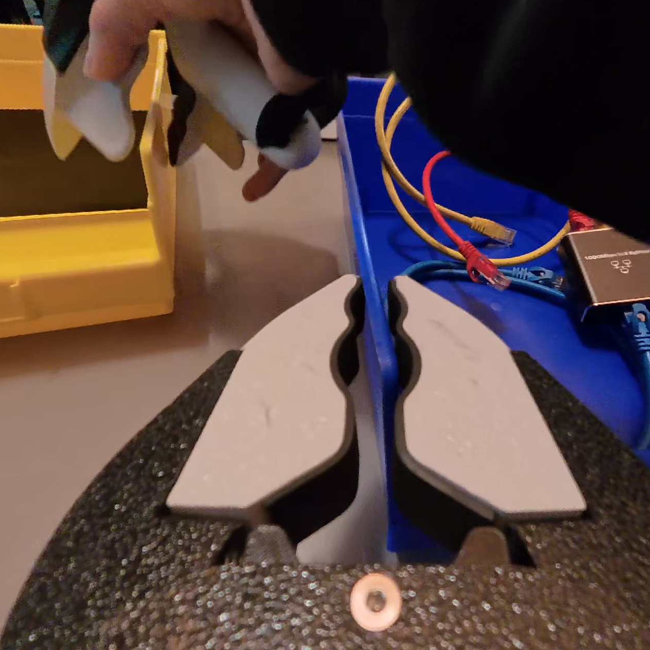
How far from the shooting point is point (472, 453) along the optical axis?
69mm

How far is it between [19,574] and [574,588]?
19.0cm

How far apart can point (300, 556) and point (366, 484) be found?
39 mm

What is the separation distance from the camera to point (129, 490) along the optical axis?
0.232 ft

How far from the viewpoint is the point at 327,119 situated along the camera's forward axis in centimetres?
20.3

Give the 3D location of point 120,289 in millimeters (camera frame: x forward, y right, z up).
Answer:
(232, -103, 19)

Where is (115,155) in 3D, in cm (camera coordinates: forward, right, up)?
(22.2, -10.1, 8.5)

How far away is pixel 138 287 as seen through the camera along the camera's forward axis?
0.236m

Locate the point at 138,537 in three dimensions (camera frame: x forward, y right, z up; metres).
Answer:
(0.064, -0.025, -0.030)

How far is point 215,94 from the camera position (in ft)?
0.654

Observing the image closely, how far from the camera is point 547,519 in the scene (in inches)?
2.31

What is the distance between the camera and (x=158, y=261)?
22.8 centimetres

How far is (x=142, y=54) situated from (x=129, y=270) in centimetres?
10.2

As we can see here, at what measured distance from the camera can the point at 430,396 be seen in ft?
0.263

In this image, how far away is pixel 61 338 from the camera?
0.254m
